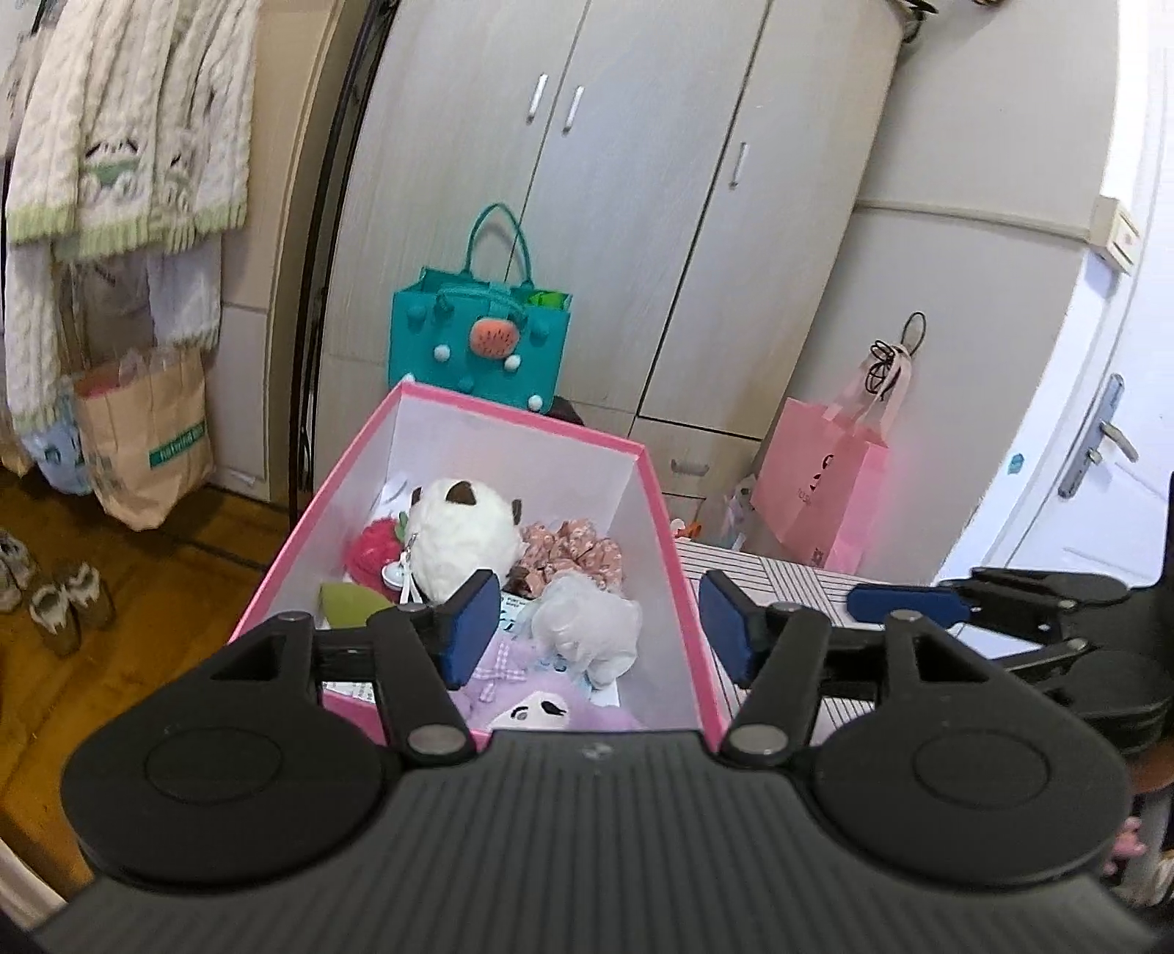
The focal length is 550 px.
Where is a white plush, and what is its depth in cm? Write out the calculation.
Position in the image: (458, 541)
Edge pixels: (410, 544), (518, 532)
Size in pixels = √((518 − 410)² + (544 − 532)²) = 109 px
Physical size ≈ 6.9 cm
Distance = focal length × physical size ÷ size in pixels = 550 × 6.9 ÷ 109 = 34.8 cm
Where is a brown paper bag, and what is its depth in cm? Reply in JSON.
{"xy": [144, 432], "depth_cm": 81.3}
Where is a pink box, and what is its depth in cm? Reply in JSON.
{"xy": [564, 472], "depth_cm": 44.4}
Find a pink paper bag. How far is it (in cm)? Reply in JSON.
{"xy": [821, 478], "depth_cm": 96.3}
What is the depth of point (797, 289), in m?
1.147
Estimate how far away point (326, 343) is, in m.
1.018
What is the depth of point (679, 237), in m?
1.048
